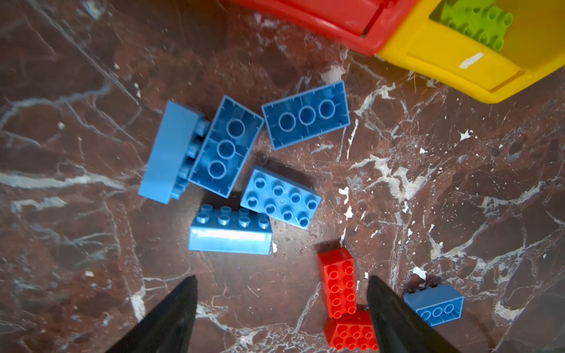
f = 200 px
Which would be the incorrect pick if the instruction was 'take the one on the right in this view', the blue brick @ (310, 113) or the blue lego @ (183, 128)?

the blue lego

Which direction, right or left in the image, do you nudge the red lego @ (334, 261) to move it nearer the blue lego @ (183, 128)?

left

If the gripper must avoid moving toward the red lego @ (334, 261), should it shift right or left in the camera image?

left

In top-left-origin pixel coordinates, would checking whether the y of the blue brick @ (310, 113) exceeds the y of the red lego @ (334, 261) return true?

no

